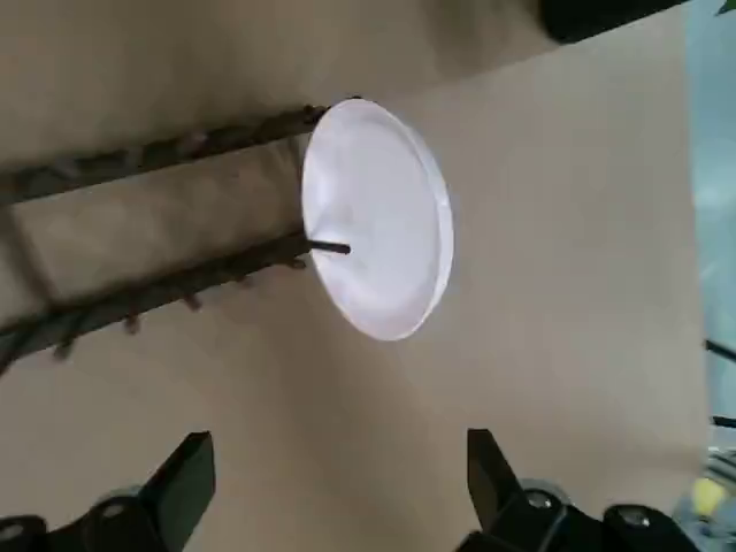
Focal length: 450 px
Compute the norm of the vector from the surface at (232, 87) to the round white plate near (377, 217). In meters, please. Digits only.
0.185
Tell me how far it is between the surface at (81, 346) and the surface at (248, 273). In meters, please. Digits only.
0.151
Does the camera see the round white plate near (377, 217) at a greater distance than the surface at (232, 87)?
No.
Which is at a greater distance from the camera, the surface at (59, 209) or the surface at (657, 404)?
surface at (657, 404)
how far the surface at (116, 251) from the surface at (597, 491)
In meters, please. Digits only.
0.805
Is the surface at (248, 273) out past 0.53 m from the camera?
No.
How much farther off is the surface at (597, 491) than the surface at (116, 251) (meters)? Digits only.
0.377
